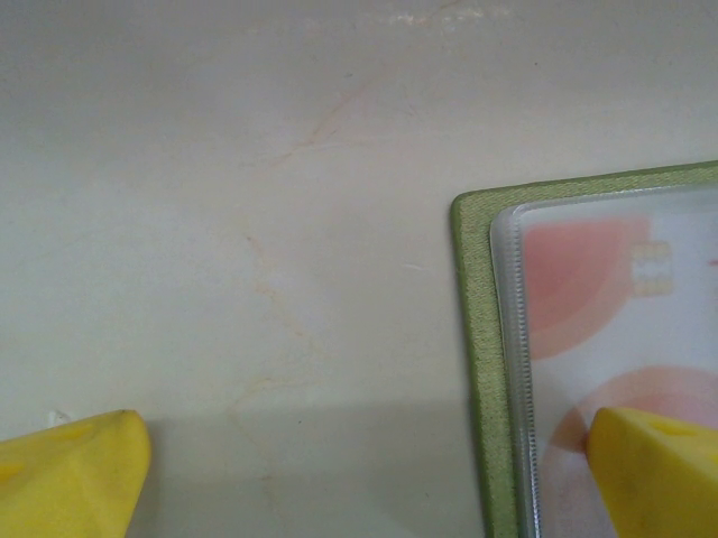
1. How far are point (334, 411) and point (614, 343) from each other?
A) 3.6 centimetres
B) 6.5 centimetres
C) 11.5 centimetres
B) 6.5 centimetres
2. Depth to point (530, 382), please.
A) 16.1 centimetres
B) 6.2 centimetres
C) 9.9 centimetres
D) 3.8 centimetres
C) 9.9 centimetres
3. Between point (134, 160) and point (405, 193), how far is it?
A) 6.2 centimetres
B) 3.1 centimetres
A) 6.2 centimetres
